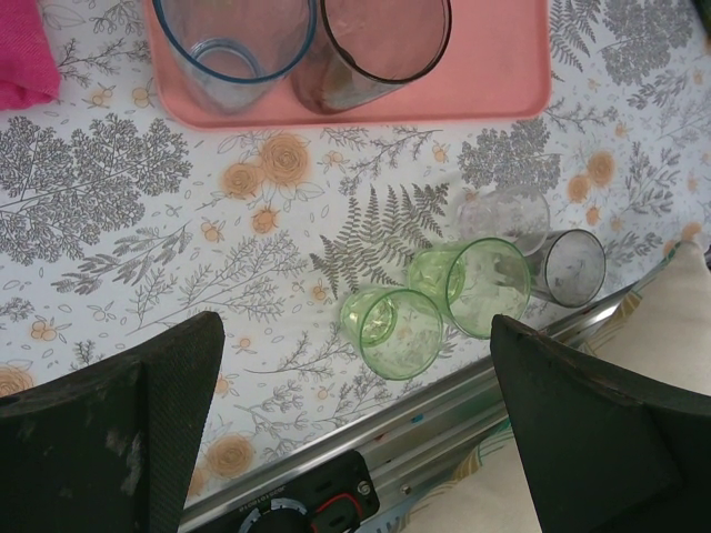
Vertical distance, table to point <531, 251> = 6.8 centimetres.
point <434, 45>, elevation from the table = 13.5 centimetres.
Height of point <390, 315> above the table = 2.3 centimetres.
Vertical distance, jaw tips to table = 24.5 centimetres.
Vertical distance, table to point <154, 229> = 0.0 centimetres.
